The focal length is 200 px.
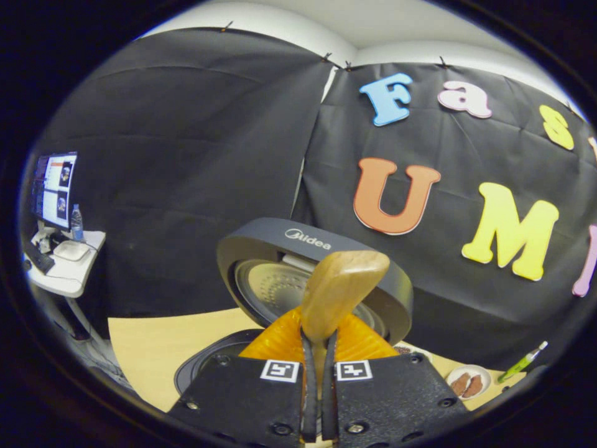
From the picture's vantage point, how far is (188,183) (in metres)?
0.764

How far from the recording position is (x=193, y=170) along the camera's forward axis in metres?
0.760

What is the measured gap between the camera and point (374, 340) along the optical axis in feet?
0.275

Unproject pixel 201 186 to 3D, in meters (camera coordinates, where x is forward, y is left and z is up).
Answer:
(0.797, 0.434, 0.188)

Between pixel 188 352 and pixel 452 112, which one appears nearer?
pixel 188 352

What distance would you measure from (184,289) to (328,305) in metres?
1.020

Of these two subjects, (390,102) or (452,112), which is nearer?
(452,112)

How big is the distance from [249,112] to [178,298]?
110.4 cm

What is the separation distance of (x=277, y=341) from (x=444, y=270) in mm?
653

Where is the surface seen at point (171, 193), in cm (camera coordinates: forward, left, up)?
(73.5, 56.1, 15.2)

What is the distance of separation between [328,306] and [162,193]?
0.896m

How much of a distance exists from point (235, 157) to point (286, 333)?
87.6cm

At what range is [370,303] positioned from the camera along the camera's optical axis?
0.380 feet

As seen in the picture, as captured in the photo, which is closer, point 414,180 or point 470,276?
point 470,276

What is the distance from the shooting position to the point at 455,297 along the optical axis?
460mm

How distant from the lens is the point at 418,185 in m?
0.590

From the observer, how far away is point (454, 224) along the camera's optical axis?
50.6 centimetres

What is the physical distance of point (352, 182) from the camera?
74.0 cm

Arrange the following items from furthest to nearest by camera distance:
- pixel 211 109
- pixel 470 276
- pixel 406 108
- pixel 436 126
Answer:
pixel 211 109 > pixel 406 108 > pixel 436 126 > pixel 470 276

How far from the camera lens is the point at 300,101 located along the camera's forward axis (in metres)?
0.785

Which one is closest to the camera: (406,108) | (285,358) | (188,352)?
(285,358)

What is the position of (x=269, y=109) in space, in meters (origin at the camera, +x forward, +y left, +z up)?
(0.790, 0.149, 0.614)

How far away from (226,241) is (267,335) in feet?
0.299
